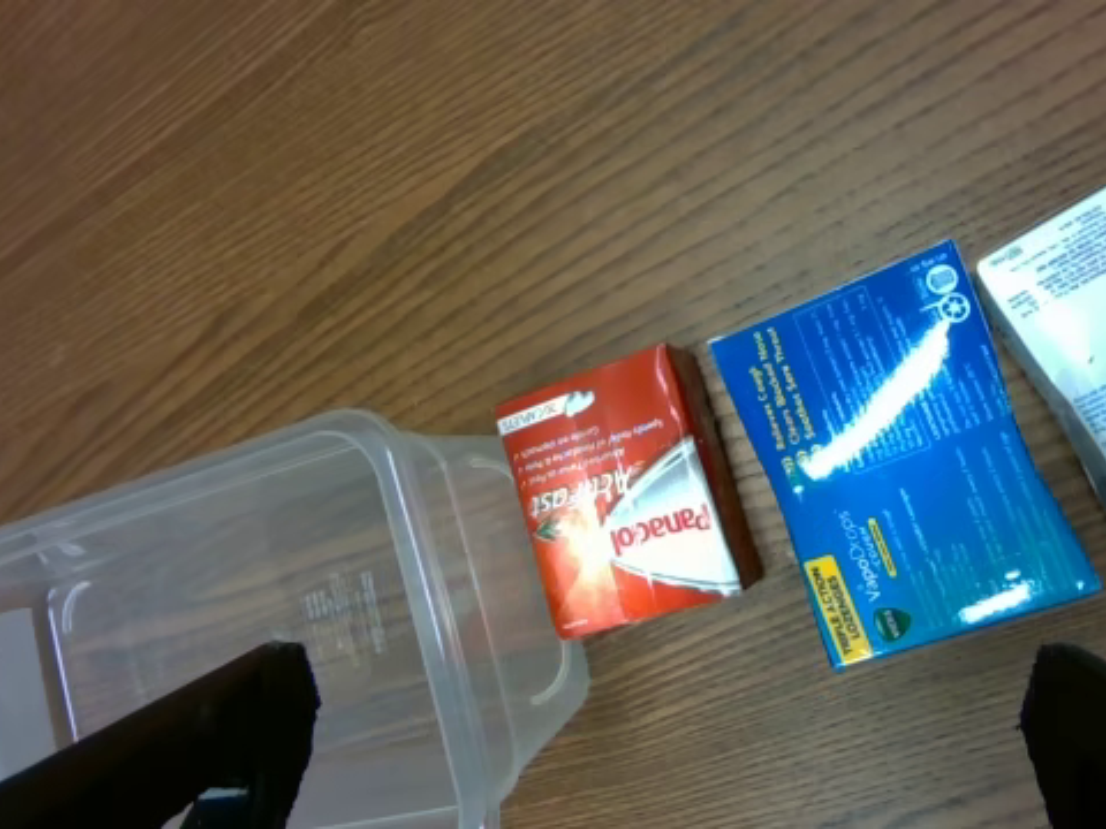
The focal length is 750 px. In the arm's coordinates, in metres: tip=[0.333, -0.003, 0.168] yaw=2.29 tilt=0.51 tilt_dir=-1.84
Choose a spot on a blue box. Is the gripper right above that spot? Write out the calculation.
Blue box: at (938, 553)
Spot straight below the gripper: (799, 520)
Gap right in the picture ≈ 0.041 m
Gap up in the picture ≈ -0.008 m
Picture right, in the arm's axes = (cos(yaw), sin(yaw)) = (cos(2.29), sin(2.29)) = (-0.659, 0.752)
Picture up, in the arm's axes = (-sin(yaw), cos(yaw)) = (-0.752, -0.659)
Move = gap right * picture right + gap up * picture up = 0.041 * (-0.659, 0.752) + (-0.008) * (-0.752, -0.659) = (-0.021, 0.036) m
Goal = tip + move = (0.333, -0.003) + (-0.021, 0.036) = (0.312, 0.033) m
Distance to move = sqrt((-0.021)^2 + 0.036^2) = 0.042 m
Lined up (within 0.02 m)? 0.042 >= 0.02, so no
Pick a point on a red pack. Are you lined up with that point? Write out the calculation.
Red pack: at (644, 542)
Spot straight below the gripper: (799, 520)
Gap right in the picture ≈ -0.053 m
Gap up in the picture ≈ -0.011 m
Picture right, in the arm's axes = (cos(yaw), sin(yaw)) = (cos(2.29), sin(2.29)) = (-0.659, 0.752)
Picture up, in the arm's axes = (-sin(yaw), cos(yaw)) = (-0.752, -0.659)
Move = gap right * picture right + gap up * picture up = -0.053 * (-0.659, 0.752) + (-0.011) * (-0.752, -0.659) = (0.043, -0.033) m
Goal = tip + move = (0.333, -0.003) + (0.043, -0.033) = (0.376, -0.036) m
Distance to move = sqrt(0.043^2 + (-0.033)^2) = 0.054 m
Lined up (within 0.02 m)? 0.054 >= 0.02, so no
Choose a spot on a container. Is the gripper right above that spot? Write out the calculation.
Container: at (330, 540)
Spot straight below the gripper: (799, 520)
Gap right in the picture ≈ -0.210 m
Gap up in the picture ≈ -0.025 m
Picture right, in the arm's axes = (cos(yaw), sin(yaw)) = (cos(2.29), sin(2.29)) = (-0.659, 0.752)
Picture up, in the arm's axes = (-sin(yaw), cos(yaw)) = (-0.752, -0.659)
Move = gap right * picture right + gap up * picture up = -0.210 * (-0.659, 0.752) + (-0.025) * (-0.752, -0.659) = (0.157, -0.141) m
Goal = tip + move = (0.333, -0.003) + (0.157, -0.141) = (0.490, -0.144) m
Distance to move = sqrt(0.157^2 + (-0.141)^2) = 0.211 m
Lined up (within 0.02 m)? 0.211 >= 0.02, so no
